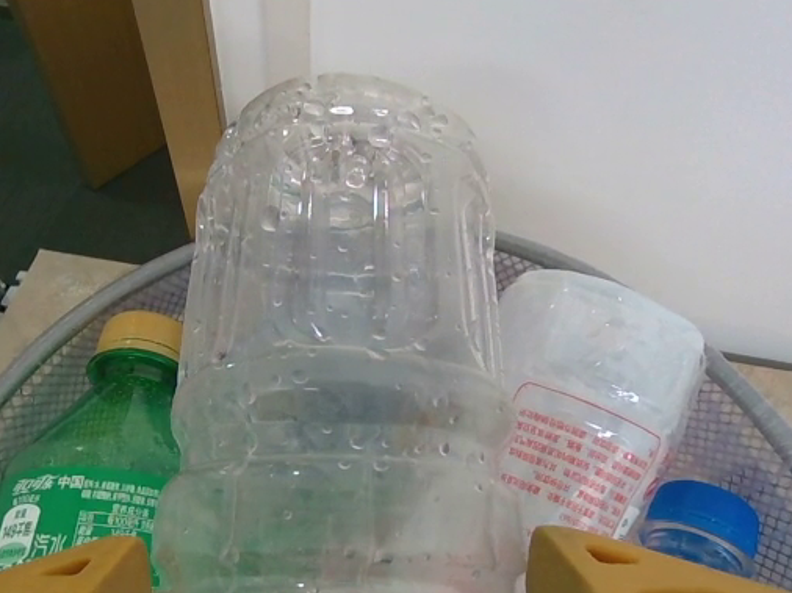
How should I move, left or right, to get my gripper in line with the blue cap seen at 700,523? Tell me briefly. That's right.
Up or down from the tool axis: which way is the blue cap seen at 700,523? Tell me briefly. Shift down.
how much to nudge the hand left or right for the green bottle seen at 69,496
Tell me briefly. My estimate is 6.3 cm to the left.
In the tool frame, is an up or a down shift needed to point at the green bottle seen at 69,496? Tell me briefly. Shift down.
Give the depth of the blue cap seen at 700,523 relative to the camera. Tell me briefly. I'd say 18.2 cm.
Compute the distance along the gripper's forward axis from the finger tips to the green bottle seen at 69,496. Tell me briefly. Something like 4.4 cm.
